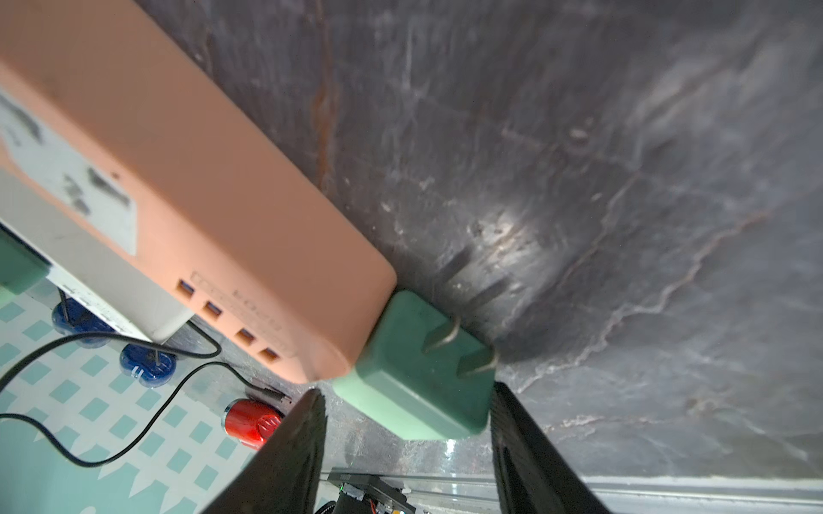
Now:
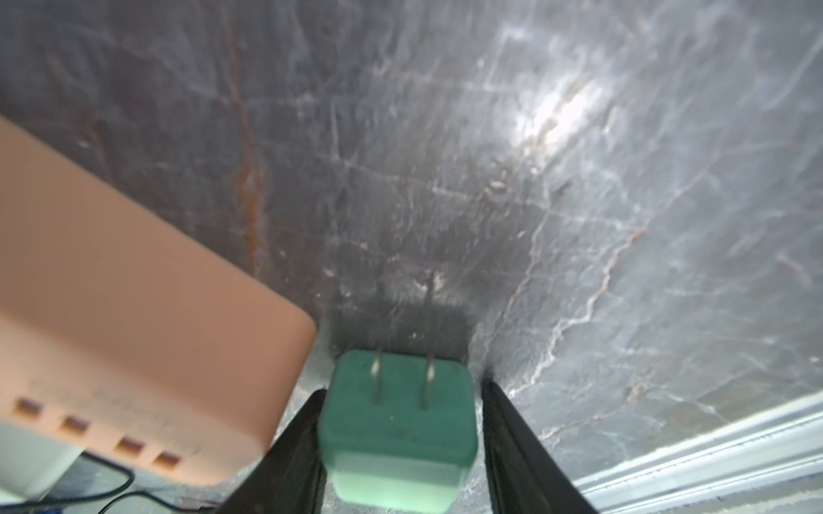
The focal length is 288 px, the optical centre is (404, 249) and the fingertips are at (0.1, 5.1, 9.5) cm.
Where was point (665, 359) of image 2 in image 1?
[753, 380]
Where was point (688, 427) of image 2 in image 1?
[762, 465]
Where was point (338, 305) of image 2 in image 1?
[390, 241]
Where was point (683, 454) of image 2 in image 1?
[747, 492]
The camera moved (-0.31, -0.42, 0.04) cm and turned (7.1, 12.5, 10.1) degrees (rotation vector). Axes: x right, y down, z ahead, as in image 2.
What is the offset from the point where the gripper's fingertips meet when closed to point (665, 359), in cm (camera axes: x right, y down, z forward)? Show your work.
In image 1: (753, 380)
Lens distortion: small
With the camera's turn undone = (753, 380) rotated by (-7.1, -12.5, -10.1) degrees = (656, 343)
Shift in y = 343 - 359 = -16 px
Pixels from centre = 343 - 249 = 94 px
Depth = (focal length * move down - pixels from centre * move ahead) / shift = (288 * (-0.42) - 94 * 0.04) / (-16) = (-120.96 - 3.76) / (-16) = -124.72 / (-16) = 7.8 cm
Right of the camera ≈ 7.1 cm
Down from the camera ≈ 2.8 cm
From the fingertips = (right, down, depth) - fingertips = (7.1, 2.8, 7.8) - (0.1, 5.1, 9.5) = (7.0, -2.3, -1.7) cm
Would closing now pinch that exact spot? no
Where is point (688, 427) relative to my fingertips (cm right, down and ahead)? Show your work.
In image 1: (762, 465)
Lens distortion: small
With the camera's turn undone = (762, 465) rotated by (-7.1, -12.5, -10.1) degrees = (682, 415)
Shift in y = 415 - 427 = -12 px
Pixels from centre = 415 - 249 = 166 px
Depth = (focal length * move down - pixels from centre * move ahead) / shift = (288 * (-0.42) - 166 * 0.04) / (-12) = (-120.96 - 6.64) / (-12) = -127.6 / (-12) = 10.6 cm
Right of the camera ≈ 10.5 cm
Down from the camera ≈ 6.1 cm
From the fingertips = (right, down, depth) - fingertips = (10.5, 6.1, 10.6) - (0.1, 5.1, 9.5) = (10.4, 1.0, 1.1) cm
Would closing now pinch that exact spot? no
